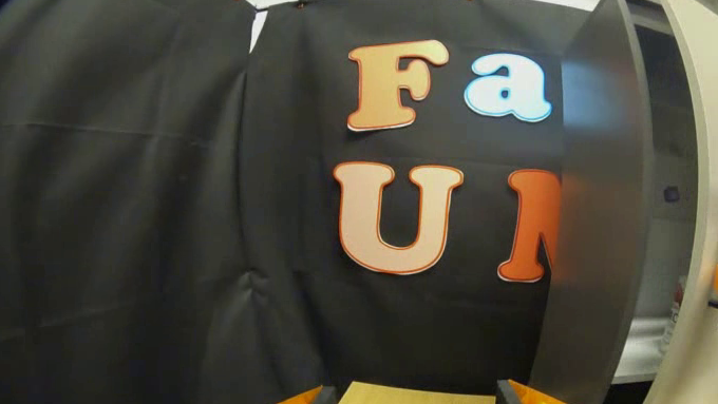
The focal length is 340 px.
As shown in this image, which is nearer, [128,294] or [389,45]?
[128,294]

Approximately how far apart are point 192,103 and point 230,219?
1.187 ft

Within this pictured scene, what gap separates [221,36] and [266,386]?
1.154m

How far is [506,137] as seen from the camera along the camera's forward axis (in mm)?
778

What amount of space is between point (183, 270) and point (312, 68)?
0.711 m

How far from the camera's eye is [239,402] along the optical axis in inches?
29.16

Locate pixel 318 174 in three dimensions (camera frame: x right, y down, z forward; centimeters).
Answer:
(-11.3, -8.6, 92.3)

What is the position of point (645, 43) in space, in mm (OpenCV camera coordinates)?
(487, -354, 376)

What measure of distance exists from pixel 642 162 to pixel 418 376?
0.809m

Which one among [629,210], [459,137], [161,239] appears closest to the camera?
[629,210]

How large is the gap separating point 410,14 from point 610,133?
76.9 cm

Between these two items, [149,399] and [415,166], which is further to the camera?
[415,166]

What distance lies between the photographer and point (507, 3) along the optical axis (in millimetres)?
840

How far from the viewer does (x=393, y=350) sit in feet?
2.716

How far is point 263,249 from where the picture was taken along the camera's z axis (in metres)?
0.887

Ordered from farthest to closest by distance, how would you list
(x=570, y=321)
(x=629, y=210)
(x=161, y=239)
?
(x=161, y=239), (x=570, y=321), (x=629, y=210)

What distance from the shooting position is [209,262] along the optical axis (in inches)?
30.65

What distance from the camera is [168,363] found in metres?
0.594

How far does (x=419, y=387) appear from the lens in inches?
31.56

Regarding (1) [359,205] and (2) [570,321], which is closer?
(2) [570,321]

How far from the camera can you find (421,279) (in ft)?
2.667

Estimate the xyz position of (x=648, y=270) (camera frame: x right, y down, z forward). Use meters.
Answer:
(0.594, 0.147, 0.494)

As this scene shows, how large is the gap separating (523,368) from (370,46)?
110.8 cm
